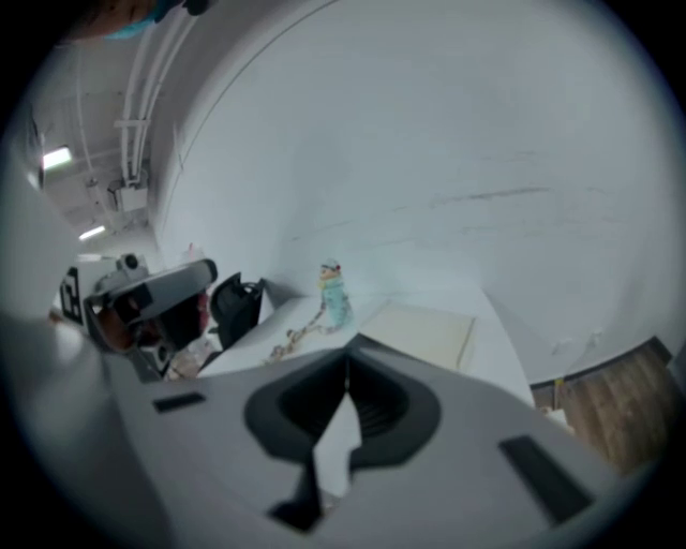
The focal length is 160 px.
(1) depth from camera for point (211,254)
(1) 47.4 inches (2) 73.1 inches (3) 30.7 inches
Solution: (1)
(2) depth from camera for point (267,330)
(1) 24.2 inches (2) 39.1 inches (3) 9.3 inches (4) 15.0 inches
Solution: (1)
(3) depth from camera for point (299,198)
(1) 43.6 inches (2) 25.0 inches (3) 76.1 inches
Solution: (2)
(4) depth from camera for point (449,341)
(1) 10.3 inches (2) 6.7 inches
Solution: (1)
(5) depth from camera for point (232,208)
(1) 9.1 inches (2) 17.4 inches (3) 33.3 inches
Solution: (3)
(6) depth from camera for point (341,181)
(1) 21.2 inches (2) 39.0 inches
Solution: (1)
